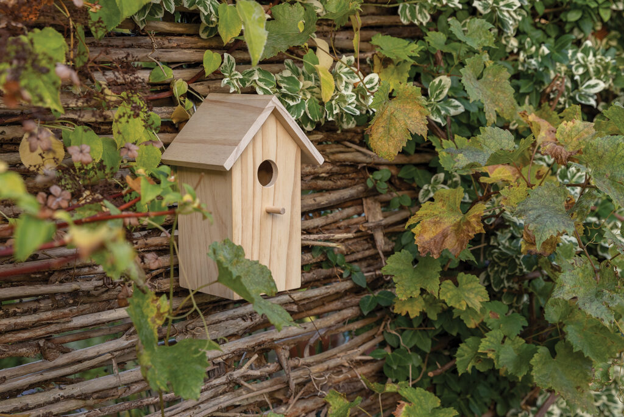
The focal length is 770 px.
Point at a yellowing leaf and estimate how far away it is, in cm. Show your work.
Position in the image: (445, 224)
Edges: (415, 241), (482, 204)
Size in the image = sqrt((482 - 415)^2 + (241 - 204)^2) = 77 px
Real size: about 10.0 cm
Depth = focal length * real size / size in the image = 770 * 10.0 / 77 = 100.0 cm
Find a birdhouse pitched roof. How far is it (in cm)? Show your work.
Position in the image: (231, 132)
Edges: (163, 153), (294, 121)
Size in the image = sqrt((294 - 163)^2 + (153 - 121)^2) = 135 px
Real size: about 14.9 cm
Depth = focal length * real size / size in the image = 770 * 14.9 / 135 = 85.0 cm
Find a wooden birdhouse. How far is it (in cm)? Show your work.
Position in the image: (241, 185)
Edges: (237, 298), (242, 96)
Size in the image = sqrt((242 - 237)^2 + (298 - 96)^2) = 202 px
Real size: about 22.7 cm
Depth = focal length * real size / size in the image = 770 * 22.7 / 202 = 86.5 cm
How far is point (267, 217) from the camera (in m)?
0.881
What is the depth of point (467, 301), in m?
1.051
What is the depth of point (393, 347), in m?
1.164
